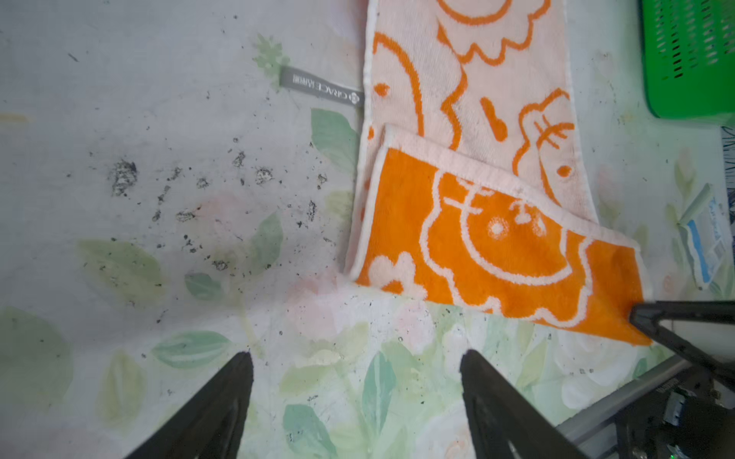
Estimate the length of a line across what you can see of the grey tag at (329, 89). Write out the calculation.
Real size: about 5.9 cm
Edges: (278, 74), (363, 100)
Size in pixels = sqrt((363 - 278)^2 + (100 - 74)^2) = 89 px
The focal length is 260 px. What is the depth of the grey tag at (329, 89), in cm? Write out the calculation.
Depth = focal length * real size / size in pixels = 260 * 5.9 / 89 = 17.2 cm
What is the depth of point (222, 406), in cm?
7.5
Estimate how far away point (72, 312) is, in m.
0.129
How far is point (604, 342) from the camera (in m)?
0.277
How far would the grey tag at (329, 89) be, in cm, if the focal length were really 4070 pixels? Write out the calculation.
Depth = focal length * real size / size in pixels = 4070 * 5.9 / 89 = 269.8 cm
